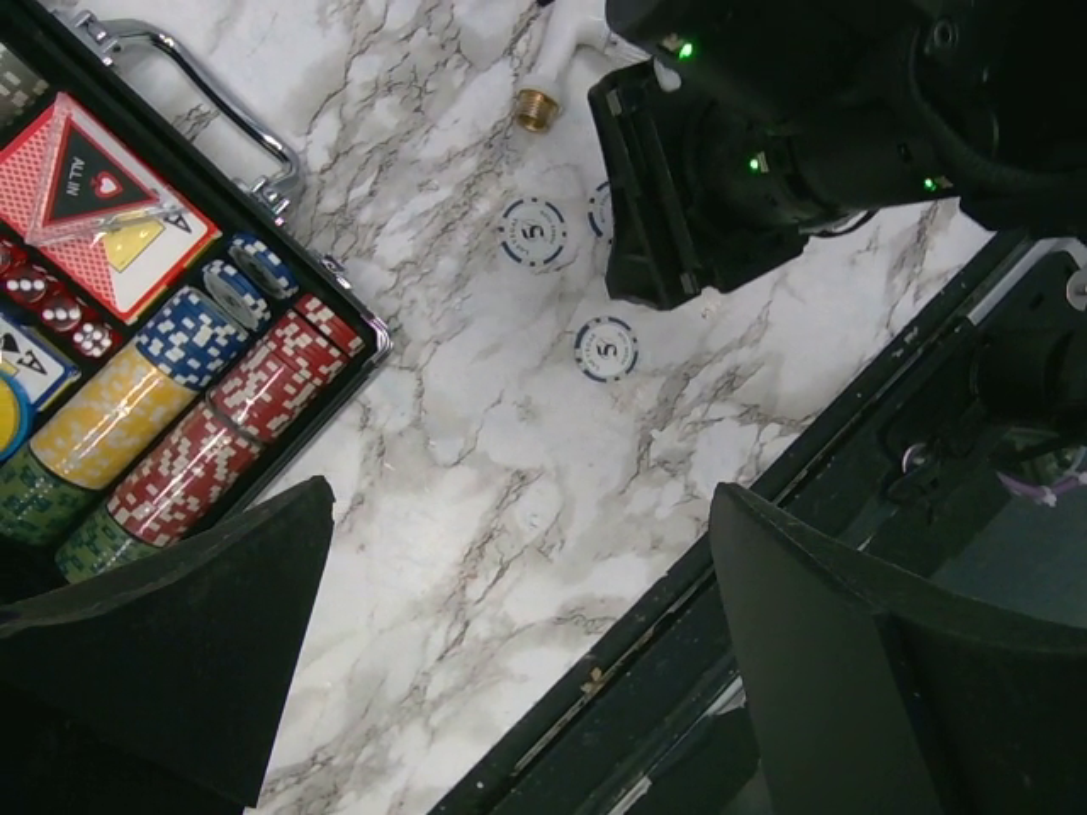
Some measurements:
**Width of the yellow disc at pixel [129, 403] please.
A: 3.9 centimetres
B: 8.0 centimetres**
A: 3.9 centimetres

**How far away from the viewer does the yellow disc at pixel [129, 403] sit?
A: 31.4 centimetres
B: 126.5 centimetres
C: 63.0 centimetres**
A: 31.4 centimetres

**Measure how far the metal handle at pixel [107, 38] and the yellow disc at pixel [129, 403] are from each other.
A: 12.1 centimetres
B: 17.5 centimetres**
B: 17.5 centimetres

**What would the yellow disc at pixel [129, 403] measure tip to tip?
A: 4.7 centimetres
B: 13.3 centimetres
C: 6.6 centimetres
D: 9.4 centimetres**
C: 6.6 centimetres

